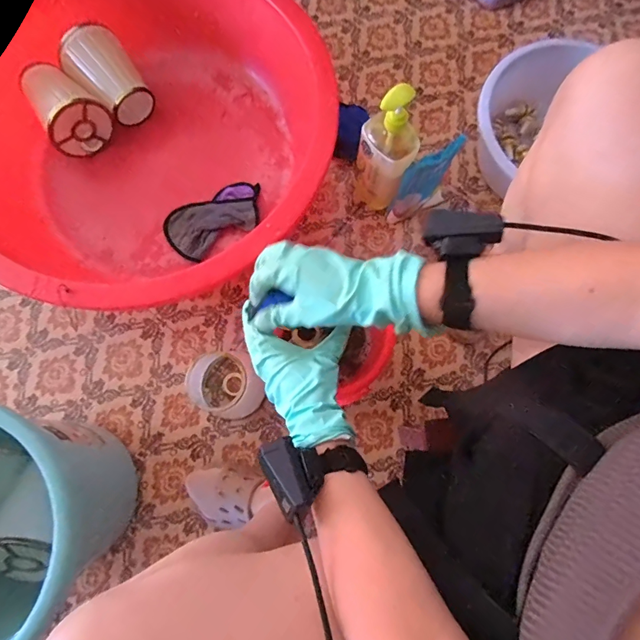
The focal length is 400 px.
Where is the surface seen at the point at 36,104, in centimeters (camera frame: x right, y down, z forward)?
(-55.4, -42.2, 78.0)

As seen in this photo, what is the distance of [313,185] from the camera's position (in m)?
0.64

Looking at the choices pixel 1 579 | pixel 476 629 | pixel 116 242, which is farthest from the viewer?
pixel 116 242

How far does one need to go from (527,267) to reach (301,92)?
662 mm

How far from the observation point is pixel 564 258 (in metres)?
0.31

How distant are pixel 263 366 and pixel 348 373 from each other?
0.895ft

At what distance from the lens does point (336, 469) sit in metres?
0.37

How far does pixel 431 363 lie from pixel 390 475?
0.22 metres

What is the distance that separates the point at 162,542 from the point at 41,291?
1.548 feet

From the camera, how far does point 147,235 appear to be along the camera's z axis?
0.83m

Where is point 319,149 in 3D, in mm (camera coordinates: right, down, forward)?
(-1, -284, 663)

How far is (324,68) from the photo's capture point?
73.1 cm

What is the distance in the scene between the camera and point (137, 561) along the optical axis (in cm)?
69.9

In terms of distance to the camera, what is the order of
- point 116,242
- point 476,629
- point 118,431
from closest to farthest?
point 476,629, point 118,431, point 116,242

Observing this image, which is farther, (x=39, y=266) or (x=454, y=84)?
(x=454, y=84)

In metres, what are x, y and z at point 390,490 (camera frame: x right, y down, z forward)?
(0.087, 0.210, 0.491)

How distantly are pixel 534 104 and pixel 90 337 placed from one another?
1.05 metres

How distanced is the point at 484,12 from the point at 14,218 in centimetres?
120.8

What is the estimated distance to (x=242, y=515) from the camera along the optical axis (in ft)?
2.12

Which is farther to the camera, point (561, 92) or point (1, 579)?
point (1, 579)

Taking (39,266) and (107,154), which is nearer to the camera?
(39,266)

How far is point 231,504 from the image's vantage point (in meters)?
0.66

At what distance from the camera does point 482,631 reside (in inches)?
11.92
